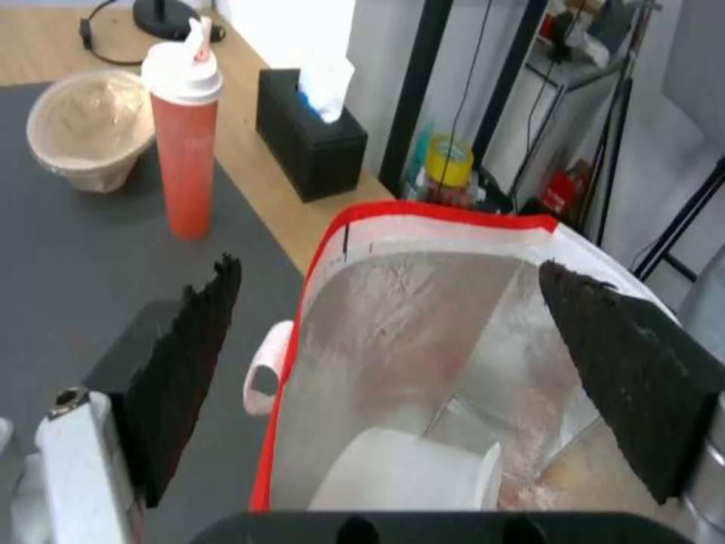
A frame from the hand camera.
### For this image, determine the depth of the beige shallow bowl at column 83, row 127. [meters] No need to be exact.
Depth: 0.56 m.

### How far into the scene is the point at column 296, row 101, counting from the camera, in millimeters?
It's about 676 mm away.

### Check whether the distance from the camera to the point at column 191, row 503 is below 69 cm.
yes

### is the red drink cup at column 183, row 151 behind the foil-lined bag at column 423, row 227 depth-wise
yes

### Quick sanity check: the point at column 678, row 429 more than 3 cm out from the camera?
yes

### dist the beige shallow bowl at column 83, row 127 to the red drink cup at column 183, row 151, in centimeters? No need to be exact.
That's roughly 24 cm.

